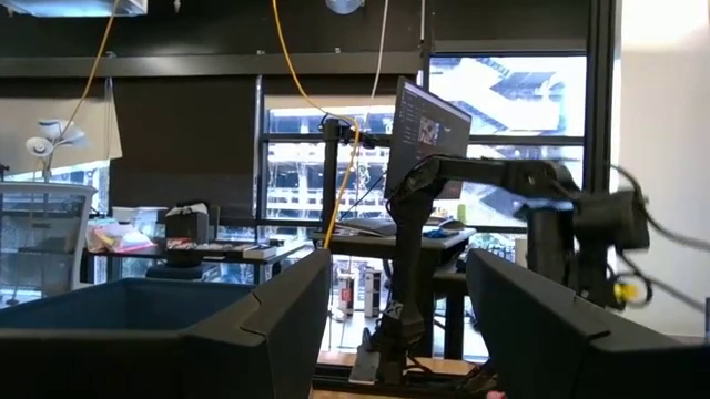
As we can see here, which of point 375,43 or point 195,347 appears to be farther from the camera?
point 375,43

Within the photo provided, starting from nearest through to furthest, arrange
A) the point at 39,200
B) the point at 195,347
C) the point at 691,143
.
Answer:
the point at 195,347
the point at 39,200
the point at 691,143

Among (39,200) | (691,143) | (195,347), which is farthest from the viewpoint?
(691,143)

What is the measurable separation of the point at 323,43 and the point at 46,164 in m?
2.218

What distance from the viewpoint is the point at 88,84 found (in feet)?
9.775

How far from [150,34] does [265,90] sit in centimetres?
106.6

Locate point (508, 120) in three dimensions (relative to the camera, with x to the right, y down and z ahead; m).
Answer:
(1.268, -0.699, 3.018)

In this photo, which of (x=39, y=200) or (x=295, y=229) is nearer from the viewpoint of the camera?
(x=39, y=200)

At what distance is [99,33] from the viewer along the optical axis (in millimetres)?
2972

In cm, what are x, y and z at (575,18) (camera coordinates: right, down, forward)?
(174.7, -149.0, 286.1)

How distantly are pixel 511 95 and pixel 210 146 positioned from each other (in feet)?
8.467

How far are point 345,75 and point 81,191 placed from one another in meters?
2.202

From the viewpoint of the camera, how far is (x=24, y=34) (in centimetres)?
298.9

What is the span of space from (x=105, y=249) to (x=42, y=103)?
6.002ft

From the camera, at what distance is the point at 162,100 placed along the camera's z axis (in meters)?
3.015

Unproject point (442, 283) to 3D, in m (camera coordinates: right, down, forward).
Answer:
(0.271, 0.260, 1.164)

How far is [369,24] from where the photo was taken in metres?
2.934

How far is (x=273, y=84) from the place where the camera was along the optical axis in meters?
3.023

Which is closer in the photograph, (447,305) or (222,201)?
(447,305)

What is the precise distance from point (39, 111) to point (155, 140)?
1.010 m

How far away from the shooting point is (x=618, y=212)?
44.5 centimetres

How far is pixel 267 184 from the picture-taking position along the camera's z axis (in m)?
3.068

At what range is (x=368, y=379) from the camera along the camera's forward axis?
0.782 metres
